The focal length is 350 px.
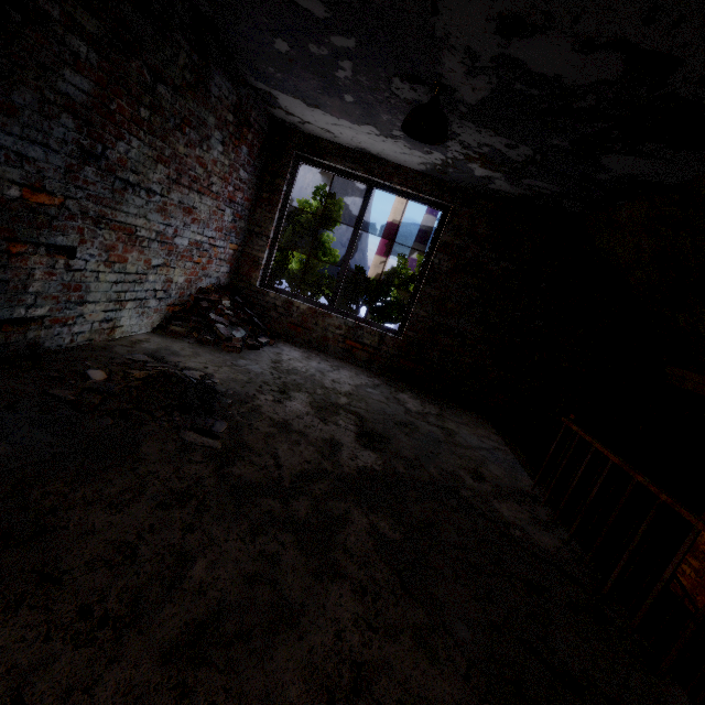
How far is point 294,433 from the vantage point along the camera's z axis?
3.06m

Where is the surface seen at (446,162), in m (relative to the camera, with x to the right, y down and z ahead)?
(1.25, -2.52, 4.68)

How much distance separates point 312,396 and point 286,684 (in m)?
2.85

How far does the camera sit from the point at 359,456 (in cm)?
306

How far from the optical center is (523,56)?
2.42 metres

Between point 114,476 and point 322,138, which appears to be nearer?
point 114,476

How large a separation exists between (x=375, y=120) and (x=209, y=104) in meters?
1.86

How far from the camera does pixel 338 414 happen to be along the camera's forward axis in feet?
12.4

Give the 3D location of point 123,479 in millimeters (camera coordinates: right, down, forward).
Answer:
(-1252, 697, 1931)

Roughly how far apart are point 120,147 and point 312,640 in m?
3.74

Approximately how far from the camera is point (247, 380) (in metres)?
3.82

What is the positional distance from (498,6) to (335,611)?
3.42 meters

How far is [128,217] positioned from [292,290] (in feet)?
62.3

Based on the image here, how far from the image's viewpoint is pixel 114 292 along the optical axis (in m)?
3.47

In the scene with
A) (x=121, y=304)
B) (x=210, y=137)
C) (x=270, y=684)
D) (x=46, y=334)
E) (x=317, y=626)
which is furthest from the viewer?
(x=210, y=137)

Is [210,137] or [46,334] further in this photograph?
[210,137]

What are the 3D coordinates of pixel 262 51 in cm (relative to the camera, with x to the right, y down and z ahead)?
(-90, -302, 354)

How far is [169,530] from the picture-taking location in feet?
5.66

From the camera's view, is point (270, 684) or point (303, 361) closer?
point (270, 684)

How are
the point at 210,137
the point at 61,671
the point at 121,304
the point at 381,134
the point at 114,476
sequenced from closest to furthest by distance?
the point at 61,671 < the point at 114,476 < the point at 121,304 < the point at 210,137 < the point at 381,134

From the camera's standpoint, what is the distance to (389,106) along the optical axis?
3738 mm

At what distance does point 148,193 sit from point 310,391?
8.55 feet

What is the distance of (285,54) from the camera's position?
11.3 feet
